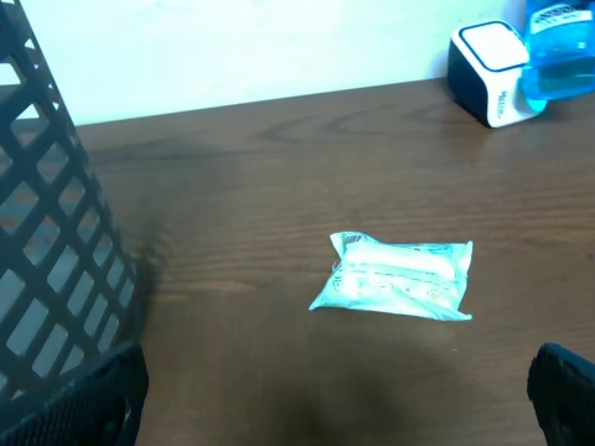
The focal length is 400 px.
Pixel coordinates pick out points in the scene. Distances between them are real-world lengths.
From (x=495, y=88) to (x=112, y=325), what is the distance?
436 millimetres

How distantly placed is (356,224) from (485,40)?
28.6 cm

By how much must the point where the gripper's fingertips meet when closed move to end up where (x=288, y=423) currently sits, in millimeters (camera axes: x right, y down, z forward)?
(-14, 99, 173)

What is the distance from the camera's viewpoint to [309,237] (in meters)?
0.388

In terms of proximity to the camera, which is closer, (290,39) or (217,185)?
(217,185)

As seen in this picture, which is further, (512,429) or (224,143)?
(224,143)

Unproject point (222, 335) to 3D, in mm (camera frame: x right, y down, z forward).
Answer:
(-58, 89, 326)

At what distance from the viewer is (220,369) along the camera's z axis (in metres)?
0.304

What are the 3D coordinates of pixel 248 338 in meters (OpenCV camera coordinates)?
(-0.037, 0.090, 0.319)

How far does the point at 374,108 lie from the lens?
54.2 cm

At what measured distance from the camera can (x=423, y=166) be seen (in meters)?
0.438

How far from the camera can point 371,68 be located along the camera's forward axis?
1.866 ft

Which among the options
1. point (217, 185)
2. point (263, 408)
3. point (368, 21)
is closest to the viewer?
point (263, 408)

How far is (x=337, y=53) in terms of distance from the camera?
55.3 centimetres

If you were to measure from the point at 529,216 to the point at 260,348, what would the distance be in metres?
0.275

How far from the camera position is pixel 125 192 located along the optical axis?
481 millimetres

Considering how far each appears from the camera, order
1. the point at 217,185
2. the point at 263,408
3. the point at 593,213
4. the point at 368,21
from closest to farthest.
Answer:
the point at 263,408, the point at 593,213, the point at 217,185, the point at 368,21

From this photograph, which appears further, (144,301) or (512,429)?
(144,301)

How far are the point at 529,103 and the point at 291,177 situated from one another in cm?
29.5

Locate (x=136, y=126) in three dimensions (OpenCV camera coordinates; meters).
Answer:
(-0.225, -0.136, 0.591)

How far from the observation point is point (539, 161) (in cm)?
41.7

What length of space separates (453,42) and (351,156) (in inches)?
7.32

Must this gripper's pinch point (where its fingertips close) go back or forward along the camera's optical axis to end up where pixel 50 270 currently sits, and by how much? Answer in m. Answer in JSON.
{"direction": "forward", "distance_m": 0.127}

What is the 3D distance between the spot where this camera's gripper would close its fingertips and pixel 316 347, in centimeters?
21.8

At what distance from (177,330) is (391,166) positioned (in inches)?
10.83

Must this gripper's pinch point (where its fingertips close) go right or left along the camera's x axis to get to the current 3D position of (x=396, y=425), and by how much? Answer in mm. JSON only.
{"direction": "right", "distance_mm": 55}

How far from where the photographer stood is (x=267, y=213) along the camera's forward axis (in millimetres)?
420
